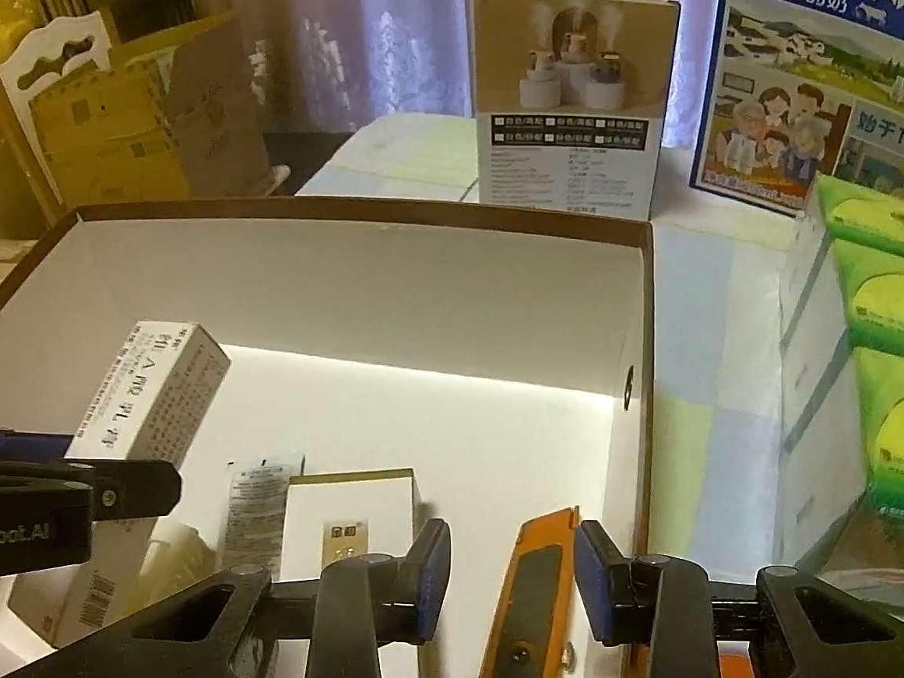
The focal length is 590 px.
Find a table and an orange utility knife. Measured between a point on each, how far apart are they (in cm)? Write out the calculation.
Table: at (716, 402), depth ≈ 32.8 cm
Orange utility knife: at (533, 604), depth ≈ 23.8 cm
Difference in the image plane ≈ 13.9 cm
Depth difference = 32.8 − 23.8 = 9.0 cm
Straight-line distance = √(difference in the image plane² + depth difference²) = √(13.9² + 9.0²) = 16.6 cm
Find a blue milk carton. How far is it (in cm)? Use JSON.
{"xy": [849, 51], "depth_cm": 32.4}
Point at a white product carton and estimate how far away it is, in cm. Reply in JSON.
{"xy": [576, 90], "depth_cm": 35.3}
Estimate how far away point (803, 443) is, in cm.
27.2
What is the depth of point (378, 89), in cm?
142.3
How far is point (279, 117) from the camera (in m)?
1.541
